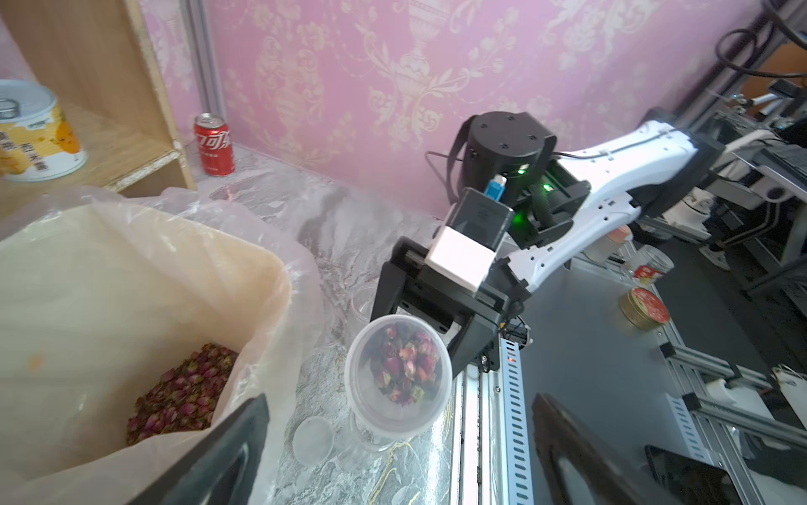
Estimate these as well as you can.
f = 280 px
(1) Is the arm lined up on the moldy dried flower tea near 404,365, give or take 20 mm? Yes or no?
Solution: no
(2) From the jaws, how far left or right is the loose translucent lid near 312,439?
Solution: Something like 123 mm to the left.
(3) What's the lateral misalignment of the lined bin near 130,284 relative to the jaws?
Solution: 279 mm to the left, roughly.
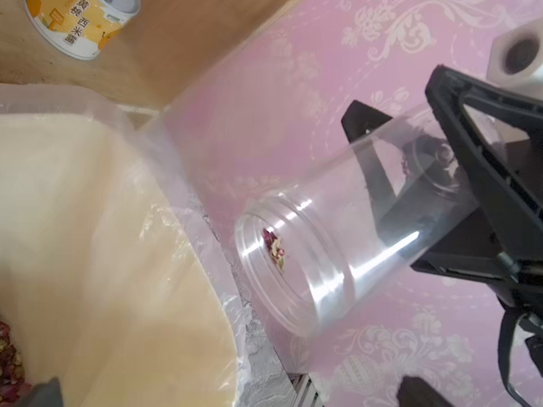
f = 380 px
(4) From the jaws, how far left or right is the bin near 45,231?
Solution: Something like 147 mm to the left.
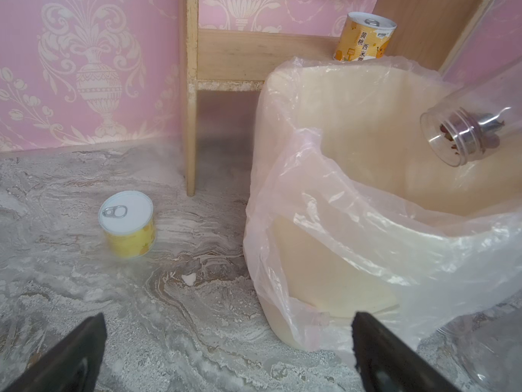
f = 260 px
(5) From the jaws, how far left or right is the tin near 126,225?
Solution: Something like 142 mm to the left.
